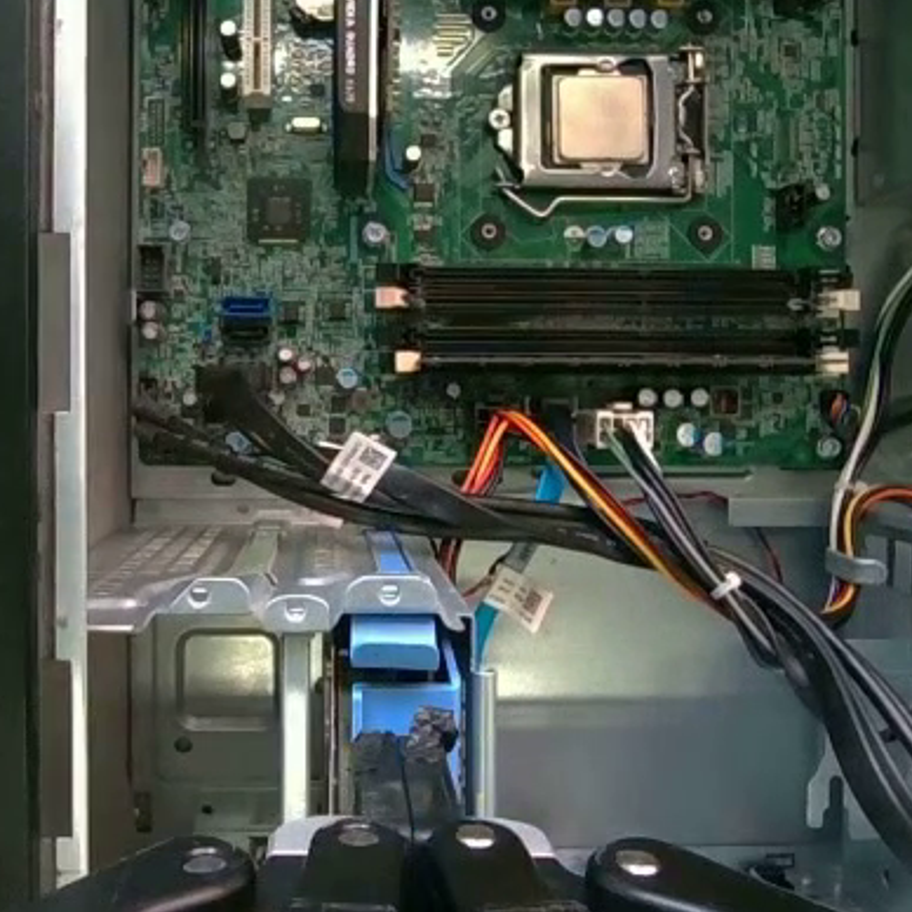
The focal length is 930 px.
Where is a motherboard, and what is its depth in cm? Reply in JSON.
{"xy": [492, 99], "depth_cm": 31.7}
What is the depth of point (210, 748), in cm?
32.8
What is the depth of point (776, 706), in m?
0.34
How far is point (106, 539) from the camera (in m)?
0.28
